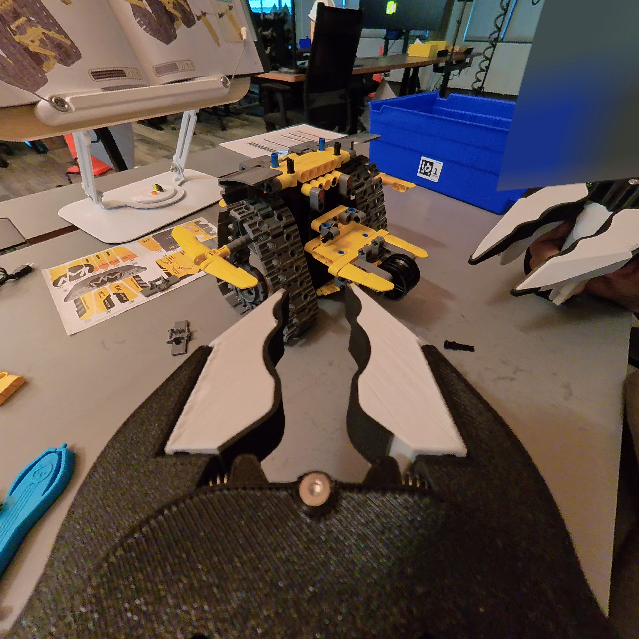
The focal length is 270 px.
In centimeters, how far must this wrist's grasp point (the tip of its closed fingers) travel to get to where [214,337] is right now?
13.2

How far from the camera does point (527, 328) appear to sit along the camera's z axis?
251mm

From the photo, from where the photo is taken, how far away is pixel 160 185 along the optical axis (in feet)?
1.373

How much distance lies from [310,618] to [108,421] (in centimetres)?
21.0

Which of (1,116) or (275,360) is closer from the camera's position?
(275,360)

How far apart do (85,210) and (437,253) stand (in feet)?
1.630

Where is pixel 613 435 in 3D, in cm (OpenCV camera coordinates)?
(20.3, 8.0, 18.5)

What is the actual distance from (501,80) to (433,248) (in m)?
6.553

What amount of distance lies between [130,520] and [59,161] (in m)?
3.942

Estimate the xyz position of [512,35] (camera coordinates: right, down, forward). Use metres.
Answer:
(3.147, -4.622, 4.368)

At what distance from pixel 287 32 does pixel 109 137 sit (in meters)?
1.538

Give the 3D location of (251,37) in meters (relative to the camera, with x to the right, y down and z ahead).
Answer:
(-0.095, -0.394, 0.374)

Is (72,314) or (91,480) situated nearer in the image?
(91,480)

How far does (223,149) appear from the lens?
23.61 inches

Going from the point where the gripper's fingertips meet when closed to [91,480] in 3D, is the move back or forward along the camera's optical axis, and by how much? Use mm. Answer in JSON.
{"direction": "back", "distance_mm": 96}

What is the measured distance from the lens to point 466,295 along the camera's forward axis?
282 mm

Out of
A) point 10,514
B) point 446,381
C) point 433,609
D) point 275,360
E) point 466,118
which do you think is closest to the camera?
point 433,609

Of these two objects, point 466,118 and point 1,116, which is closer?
point 1,116

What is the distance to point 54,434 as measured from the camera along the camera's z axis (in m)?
0.181

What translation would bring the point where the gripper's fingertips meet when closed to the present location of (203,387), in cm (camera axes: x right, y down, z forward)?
(-3.4, 3.4, -7.4)

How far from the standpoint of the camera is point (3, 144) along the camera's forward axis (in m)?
2.812

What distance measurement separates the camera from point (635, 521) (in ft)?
0.511

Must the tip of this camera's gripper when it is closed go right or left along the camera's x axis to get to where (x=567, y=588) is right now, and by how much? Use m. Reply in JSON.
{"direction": "right", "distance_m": 0.040}

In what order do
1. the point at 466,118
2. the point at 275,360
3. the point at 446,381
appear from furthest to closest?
the point at 466,118
the point at 275,360
the point at 446,381

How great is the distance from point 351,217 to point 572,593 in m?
0.211

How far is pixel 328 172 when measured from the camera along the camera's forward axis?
8.00 inches

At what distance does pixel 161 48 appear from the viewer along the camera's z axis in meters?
0.285
